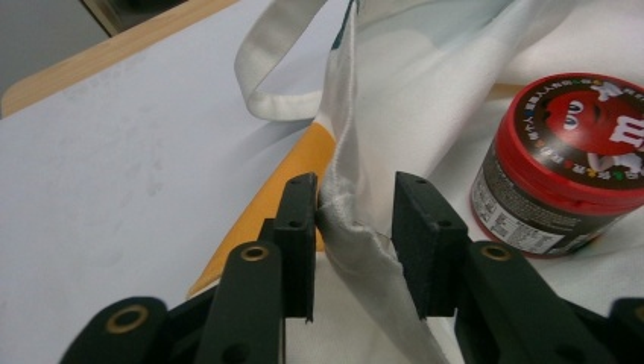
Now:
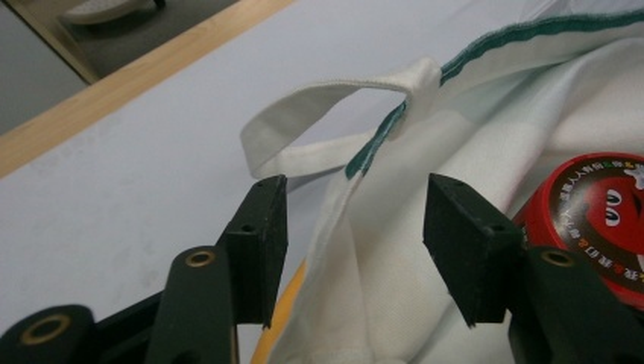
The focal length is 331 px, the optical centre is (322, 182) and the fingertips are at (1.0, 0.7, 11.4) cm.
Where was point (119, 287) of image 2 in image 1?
[128, 194]
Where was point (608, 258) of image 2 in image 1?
[560, 156]
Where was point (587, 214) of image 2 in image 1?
[547, 120]
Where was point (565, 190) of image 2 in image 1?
[532, 101]
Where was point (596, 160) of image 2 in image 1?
[566, 78]
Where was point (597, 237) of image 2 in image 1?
[554, 139]
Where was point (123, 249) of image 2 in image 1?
[136, 164]
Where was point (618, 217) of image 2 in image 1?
[577, 122]
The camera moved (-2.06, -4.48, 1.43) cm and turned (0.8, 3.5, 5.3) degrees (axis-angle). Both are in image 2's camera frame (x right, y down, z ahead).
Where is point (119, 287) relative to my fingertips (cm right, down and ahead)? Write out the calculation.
Match in image 1: (128, 194)
Lens distortion: small
Corrected for the turn = (128, 194) rotated by (-0.8, -3.5, -5.3) degrees = (102, 219)
Shift in y = 219 − 287 = -68 px
Pixels from centre = 219 − 182 = 37 px
Depth = (focal length × move down − pixels from centre × move ahead) / shift = (331 × (-4.48) − 37 × 1.43) / (-68) = (-1482.88 − 52.91) / (-68) = -1535.79 / (-68) = 22.6 cm
Right of the camera ≈ -14.1 cm
Down from the camera ≈ 7.3 cm
Offset = (right, down, depth) − fingertips = (-14.1, 7.3, 22.6) − (1.0, 0.7, 11.4) = (-15.1, 6.6, 11.2) cm
Between the fingers? no
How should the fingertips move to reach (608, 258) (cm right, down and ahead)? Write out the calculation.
Match in image 1: (560, 156)
Lens distortion: small
Corrected for the turn = (560, 156) rotated by (-0.8, -3.5, -5.3) degrees = (527, 142)
Shift in y = 142 − 258 = -116 px
Pixels from centre = 142 − 182 = -40 px
Depth = (focal length × move down − pixels from centre × move ahead) / shift = (331 × (-4.48) − (-40) × 1.43) / (-116) = (-1482.88 − (-57.2)) / (-116) = -1425.68 / (-116) = 12.3 cm
Right of the camera ≈ 10.8 cm
Down from the camera ≈ 2.9 cm
Offset = (right, down, depth) − fingertips = (10.8, 2.9, 12.3) − (1.0, 0.7, 11.4) = (9.8, 2.2, 0.9) cm
Between the fingers? no
